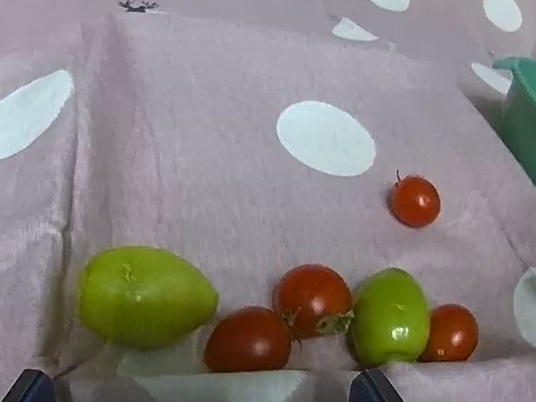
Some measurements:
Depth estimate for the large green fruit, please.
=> 15.2 centimetres
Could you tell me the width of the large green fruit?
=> 5.0 centimetres
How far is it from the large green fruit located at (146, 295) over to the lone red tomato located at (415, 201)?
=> 16.0 centimetres
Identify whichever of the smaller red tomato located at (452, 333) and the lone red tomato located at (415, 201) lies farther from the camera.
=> The lone red tomato
